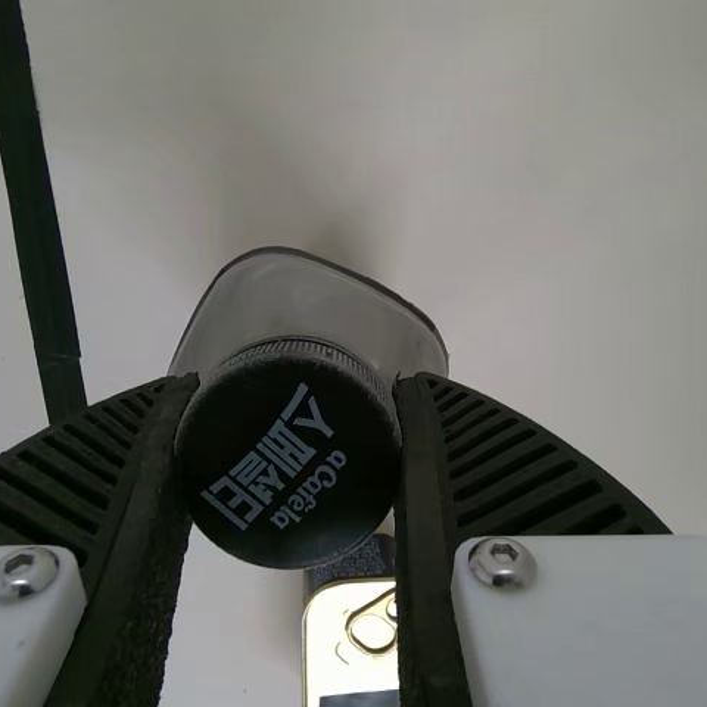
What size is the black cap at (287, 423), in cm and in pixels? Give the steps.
Real size ≈ 3.8 cm
Opposite edges: (287, 339), (287, 567)
Apparent size = 567 - 339 = 228 px
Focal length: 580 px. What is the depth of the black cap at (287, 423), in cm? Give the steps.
Distance from the camera = focal length · real size / apparent size = 580 · 3.8 / 228 = 9.7 cm
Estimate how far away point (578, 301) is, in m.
0.267
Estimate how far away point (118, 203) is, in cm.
24.8
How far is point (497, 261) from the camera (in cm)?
26.1
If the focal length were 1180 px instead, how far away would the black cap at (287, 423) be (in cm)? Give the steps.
Distance from the camera = focal length · real size / apparent size = 1180 · 3.8 / 228 = 19.7 cm
